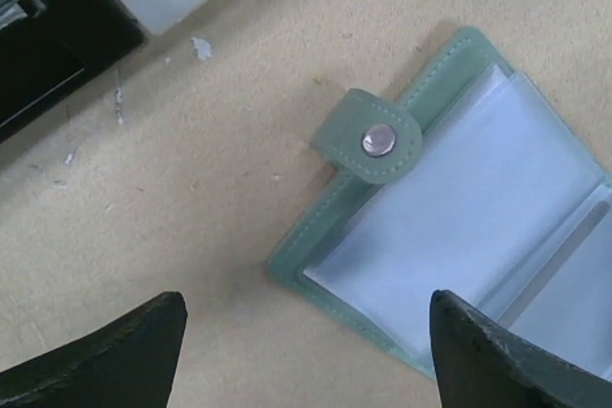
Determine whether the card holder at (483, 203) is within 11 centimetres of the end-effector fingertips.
Yes.
